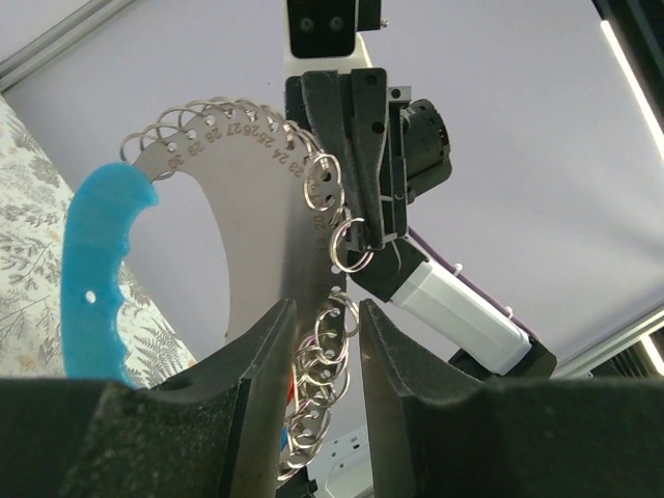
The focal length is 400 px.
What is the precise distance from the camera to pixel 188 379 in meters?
0.08

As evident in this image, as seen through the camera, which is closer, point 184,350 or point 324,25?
point 324,25

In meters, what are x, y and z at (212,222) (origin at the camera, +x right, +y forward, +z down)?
(-0.231, 0.764, -0.060)

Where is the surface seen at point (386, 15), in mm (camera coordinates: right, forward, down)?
(91, 696, -417)

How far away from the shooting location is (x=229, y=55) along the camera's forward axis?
725 mm

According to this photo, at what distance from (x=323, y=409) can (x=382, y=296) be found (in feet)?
0.66

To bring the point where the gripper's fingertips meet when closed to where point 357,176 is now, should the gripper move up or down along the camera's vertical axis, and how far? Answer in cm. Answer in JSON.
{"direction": "up", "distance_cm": 5.6}

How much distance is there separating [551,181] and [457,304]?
48.8 centimetres

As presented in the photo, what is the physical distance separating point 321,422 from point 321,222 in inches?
3.41

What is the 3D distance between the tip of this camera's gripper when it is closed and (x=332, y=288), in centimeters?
2.2

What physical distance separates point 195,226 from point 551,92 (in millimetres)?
698

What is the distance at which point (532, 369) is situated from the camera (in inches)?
16.83

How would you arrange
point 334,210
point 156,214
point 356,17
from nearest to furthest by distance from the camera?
point 334,210, point 356,17, point 156,214

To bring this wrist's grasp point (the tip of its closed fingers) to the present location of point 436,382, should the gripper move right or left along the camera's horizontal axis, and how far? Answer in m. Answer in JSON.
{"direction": "right", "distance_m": 0.023}

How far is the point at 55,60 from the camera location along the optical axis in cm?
71.2

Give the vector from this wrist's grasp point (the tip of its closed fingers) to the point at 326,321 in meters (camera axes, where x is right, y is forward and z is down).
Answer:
(0.000, 0.022, 0.010)

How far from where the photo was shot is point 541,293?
78.6 centimetres

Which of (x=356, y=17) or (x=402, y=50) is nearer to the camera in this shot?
(x=356, y=17)

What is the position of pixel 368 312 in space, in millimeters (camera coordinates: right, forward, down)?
(11, 125, 18)

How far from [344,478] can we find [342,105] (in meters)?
0.42

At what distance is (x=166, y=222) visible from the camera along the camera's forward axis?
75.9cm

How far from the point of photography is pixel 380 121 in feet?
0.73

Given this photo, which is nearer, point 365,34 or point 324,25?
point 324,25

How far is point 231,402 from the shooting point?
61 mm

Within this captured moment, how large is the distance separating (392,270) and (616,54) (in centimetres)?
69.1

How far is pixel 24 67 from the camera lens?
0.70 meters

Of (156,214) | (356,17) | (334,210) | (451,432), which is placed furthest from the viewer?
(156,214)
